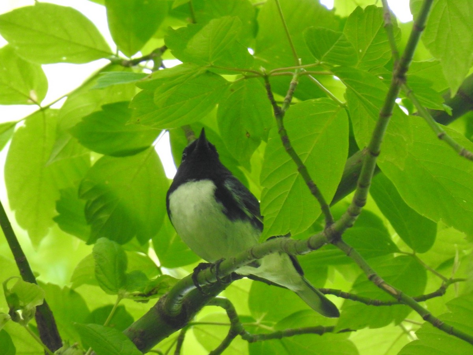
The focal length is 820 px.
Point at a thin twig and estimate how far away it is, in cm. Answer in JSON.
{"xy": [291, 149], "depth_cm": 41.8}
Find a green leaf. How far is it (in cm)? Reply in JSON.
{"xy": [317, 160], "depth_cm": 43.4}
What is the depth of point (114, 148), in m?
0.545
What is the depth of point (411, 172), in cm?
44.8
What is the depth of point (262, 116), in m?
0.485
